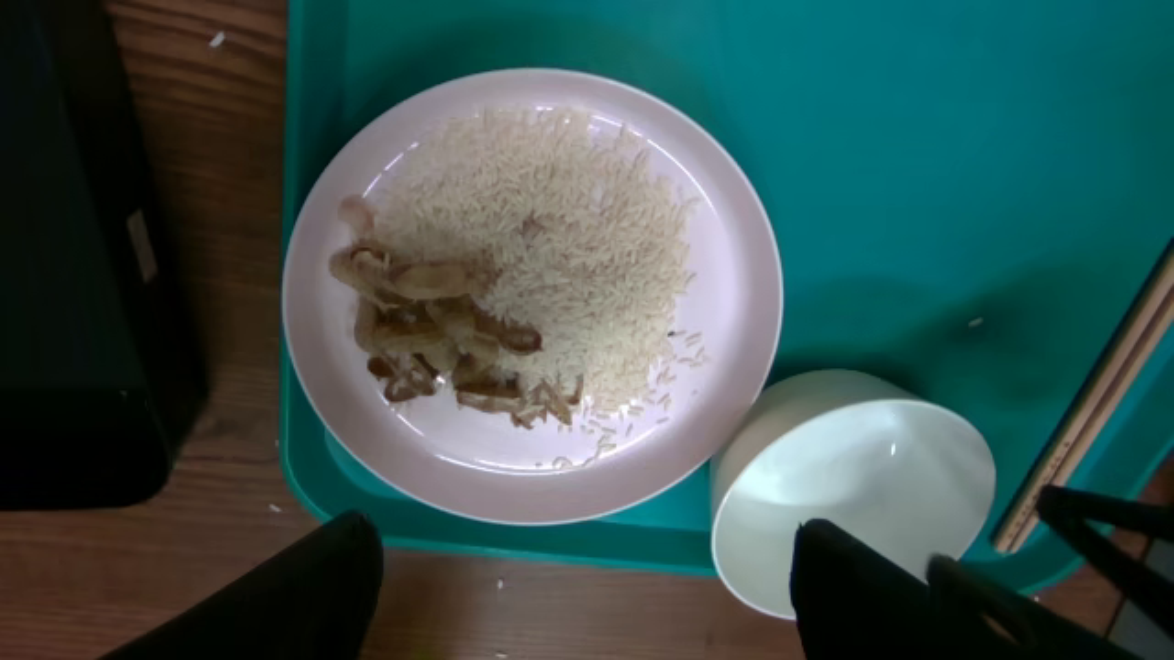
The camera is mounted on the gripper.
- Which way does the white plate at x=496, y=473 have to go in the picture to reach the teal tray at x=943, y=131? Up or down?
A: down
B: up
- B
- Is the white plate at x=496, y=473 too wide relative to a 41 cm gripper opening?
A: Yes
B: No
- B
- Toward the white plate at x=496, y=473: must the bowl at x=853, y=455 shift left or right in the frame?
A: left
B: right
- A
- In the camera view, which way is the rice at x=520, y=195 from the bowl at x=853, y=455: left or right?
A: left
B: right
- A
- The bowl at x=853, y=455 needs to end up where the teal tray at x=943, y=131 is; how far left/right, up/down and forward/back should it go by the camera's axes?
A: right 0.9 cm / up 13.6 cm / back 5.8 cm
B: right 0.9 cm / down 13.6 cm / back 5.8 cm
- A
